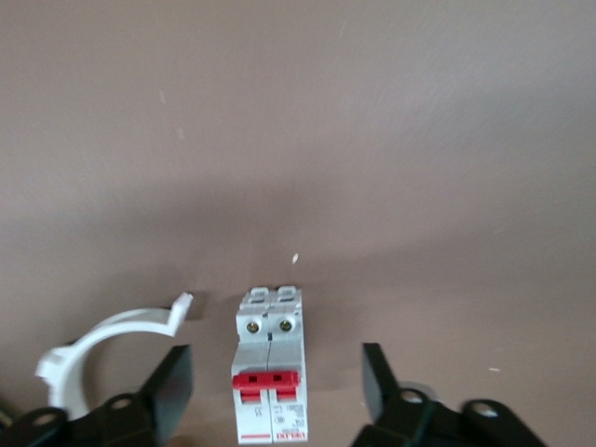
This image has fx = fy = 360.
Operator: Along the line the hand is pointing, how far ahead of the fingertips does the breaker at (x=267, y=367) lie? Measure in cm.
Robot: Around 0.9 cm to go.
